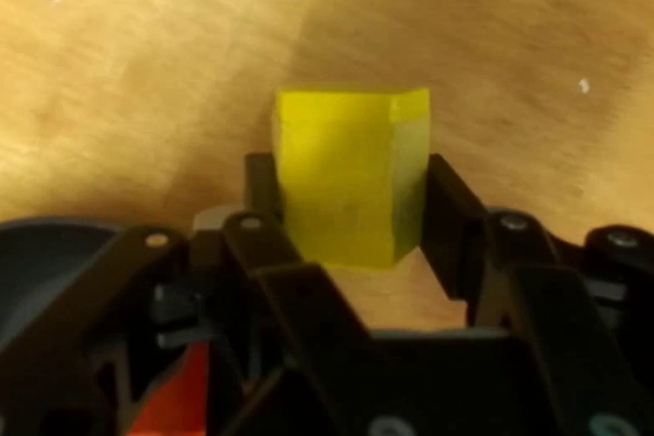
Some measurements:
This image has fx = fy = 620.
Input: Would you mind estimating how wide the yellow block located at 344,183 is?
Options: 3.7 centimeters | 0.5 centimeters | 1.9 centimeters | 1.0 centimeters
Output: 3.7 centimeters
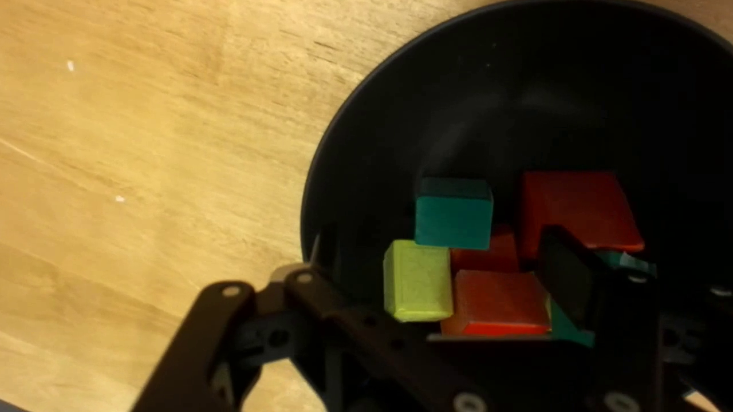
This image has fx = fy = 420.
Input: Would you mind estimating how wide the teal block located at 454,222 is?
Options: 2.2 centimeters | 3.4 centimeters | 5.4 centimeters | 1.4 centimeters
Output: 3.4 centimeters
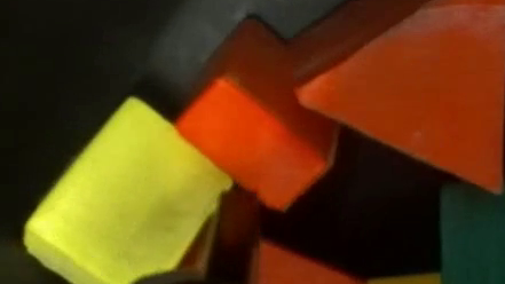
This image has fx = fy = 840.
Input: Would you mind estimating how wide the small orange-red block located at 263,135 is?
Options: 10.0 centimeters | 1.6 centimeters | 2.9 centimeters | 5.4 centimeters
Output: 2.9 centimeters
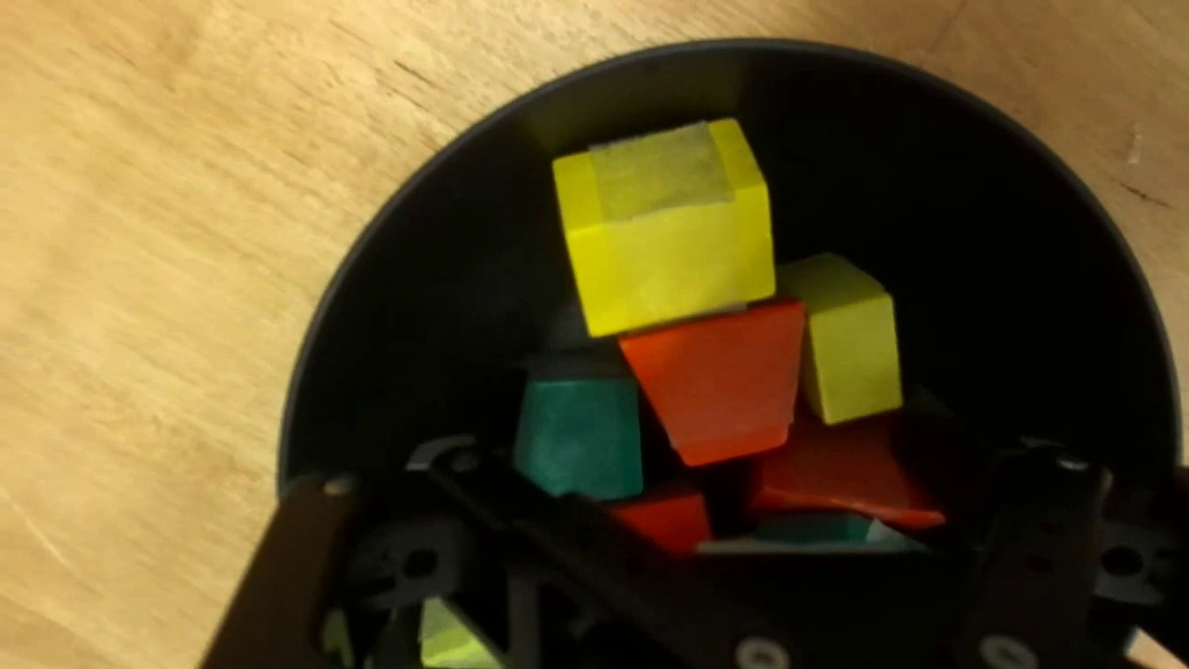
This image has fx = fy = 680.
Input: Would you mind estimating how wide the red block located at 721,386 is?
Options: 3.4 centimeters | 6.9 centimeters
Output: 3.4 centimeters
